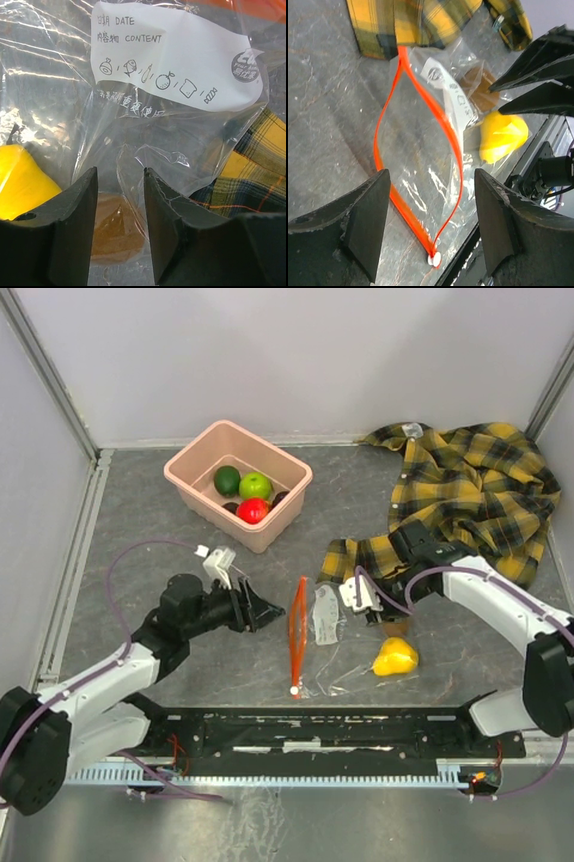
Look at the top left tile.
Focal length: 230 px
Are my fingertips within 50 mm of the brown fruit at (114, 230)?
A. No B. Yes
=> A. No
